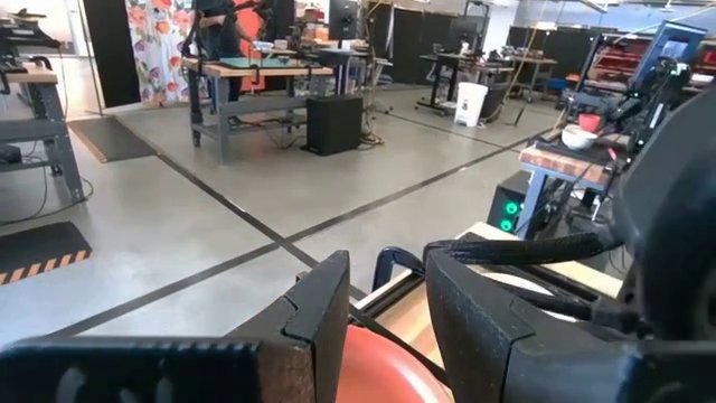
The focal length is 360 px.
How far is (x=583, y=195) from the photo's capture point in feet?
7.492

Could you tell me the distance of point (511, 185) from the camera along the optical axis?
2.224 m

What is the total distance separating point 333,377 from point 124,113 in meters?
5.502

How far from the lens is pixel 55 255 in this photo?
196.2 cm

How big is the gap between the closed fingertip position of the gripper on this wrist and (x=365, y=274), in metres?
2.053

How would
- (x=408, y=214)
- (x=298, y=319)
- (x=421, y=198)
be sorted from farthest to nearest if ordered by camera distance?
(x=421, y=198)
(x=408, y=214)
(x=298, y=319)

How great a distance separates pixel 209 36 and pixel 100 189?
62.84 inches

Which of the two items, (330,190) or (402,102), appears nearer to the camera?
(330,190)

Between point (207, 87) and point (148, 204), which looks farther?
point (207, 87)

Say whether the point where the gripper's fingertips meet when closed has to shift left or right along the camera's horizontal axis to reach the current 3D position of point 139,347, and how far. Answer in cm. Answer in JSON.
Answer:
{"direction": "left", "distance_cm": 3.1}

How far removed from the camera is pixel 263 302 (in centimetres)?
182.4

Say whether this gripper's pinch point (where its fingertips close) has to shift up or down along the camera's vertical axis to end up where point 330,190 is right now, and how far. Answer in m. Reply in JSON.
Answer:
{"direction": "up", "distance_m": 0.138}

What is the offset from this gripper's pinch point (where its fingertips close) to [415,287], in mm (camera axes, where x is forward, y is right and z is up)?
(549, 90, -131)

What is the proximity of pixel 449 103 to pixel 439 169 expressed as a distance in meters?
2.924

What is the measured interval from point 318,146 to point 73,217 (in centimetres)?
225.0

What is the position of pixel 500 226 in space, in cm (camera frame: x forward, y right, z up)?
(224.8, 87.3, -13.7)

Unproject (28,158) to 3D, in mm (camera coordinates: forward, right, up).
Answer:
(2487, -2303, 321)

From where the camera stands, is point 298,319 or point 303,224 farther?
point 303,224

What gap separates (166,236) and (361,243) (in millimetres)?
1239

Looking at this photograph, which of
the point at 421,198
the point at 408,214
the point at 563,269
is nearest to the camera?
the point at 563,269

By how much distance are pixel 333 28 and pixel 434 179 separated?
2214mm

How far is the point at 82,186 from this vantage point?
2.529m

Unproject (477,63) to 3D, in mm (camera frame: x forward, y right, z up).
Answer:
(5672, 1840, 2224)

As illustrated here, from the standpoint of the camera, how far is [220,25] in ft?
10.445

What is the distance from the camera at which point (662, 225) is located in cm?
10.7

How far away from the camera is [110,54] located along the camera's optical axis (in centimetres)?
435.1

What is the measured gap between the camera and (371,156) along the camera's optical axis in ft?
13.386
